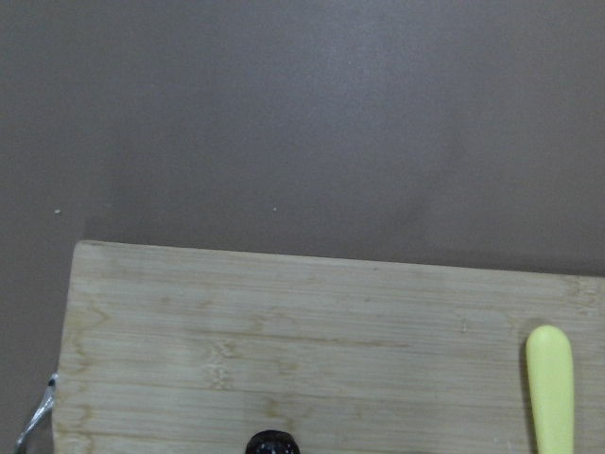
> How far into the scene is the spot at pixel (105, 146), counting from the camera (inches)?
The depth is 9.1 inches.
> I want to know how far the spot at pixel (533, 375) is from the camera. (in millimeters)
201 millimeters, roughly.
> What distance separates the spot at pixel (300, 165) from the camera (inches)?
Estimated at 9.2 inches.
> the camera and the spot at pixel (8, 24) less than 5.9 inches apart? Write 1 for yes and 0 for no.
0
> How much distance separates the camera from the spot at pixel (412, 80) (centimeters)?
Estimated at 24.4 centimeters.
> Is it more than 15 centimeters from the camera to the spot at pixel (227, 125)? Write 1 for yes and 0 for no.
1
